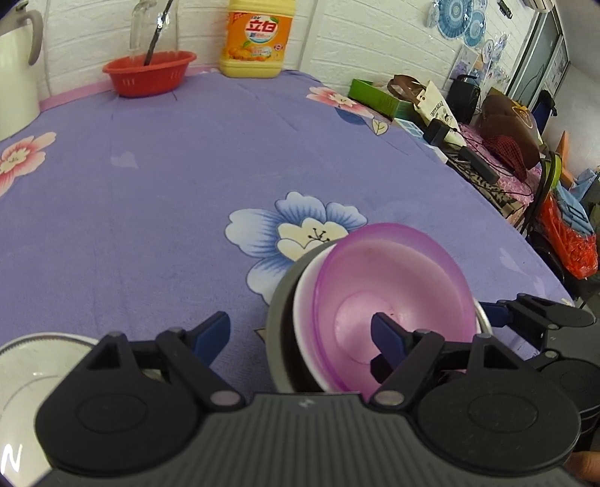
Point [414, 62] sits 88.1 cm from the camera.
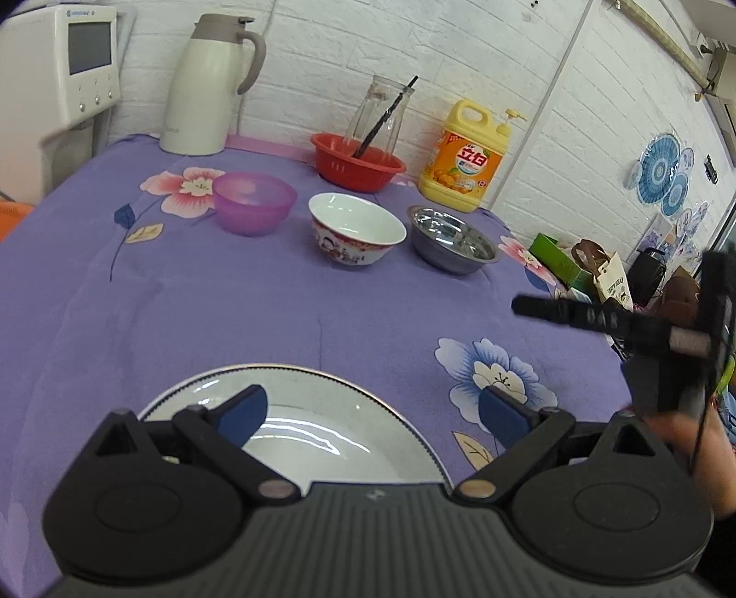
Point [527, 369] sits 35.7 cm from the camera.
